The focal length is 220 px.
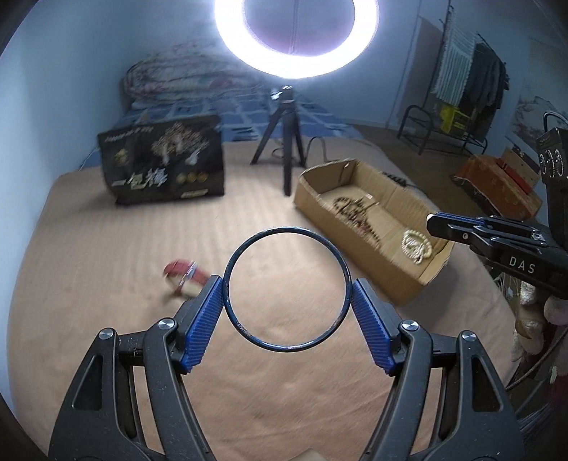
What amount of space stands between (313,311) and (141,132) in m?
0.373

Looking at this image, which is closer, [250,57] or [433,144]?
[250,57]

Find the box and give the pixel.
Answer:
[422, 280]

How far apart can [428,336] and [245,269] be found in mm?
251

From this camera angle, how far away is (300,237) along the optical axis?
343 mm

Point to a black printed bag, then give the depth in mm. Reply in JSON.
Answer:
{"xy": [165, 163], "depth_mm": 325}

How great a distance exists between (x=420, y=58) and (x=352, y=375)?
2.456 metres

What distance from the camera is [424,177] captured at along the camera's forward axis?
127.0 cm

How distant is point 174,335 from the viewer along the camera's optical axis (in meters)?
0.072

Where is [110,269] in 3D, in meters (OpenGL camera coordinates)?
(-0.256, -0.060, -0.250)

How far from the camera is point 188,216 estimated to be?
0.345 meters

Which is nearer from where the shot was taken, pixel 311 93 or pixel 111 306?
pixel 111 306

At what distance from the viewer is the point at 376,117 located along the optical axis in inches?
70.44

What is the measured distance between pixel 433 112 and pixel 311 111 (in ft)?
5.544

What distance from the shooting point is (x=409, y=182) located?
1.748 feet

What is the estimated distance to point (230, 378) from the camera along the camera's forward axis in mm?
193

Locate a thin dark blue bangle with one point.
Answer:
[286,229]

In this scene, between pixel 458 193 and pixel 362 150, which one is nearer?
pixel 362 150

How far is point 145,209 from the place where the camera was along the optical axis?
34.1 cm

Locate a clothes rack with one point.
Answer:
(465, 79)

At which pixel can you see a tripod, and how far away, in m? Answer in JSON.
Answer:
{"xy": [285, 140], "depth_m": 0.380}

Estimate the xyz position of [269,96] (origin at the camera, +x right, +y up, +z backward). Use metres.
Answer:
(-0.074, 0.694, -0.996)
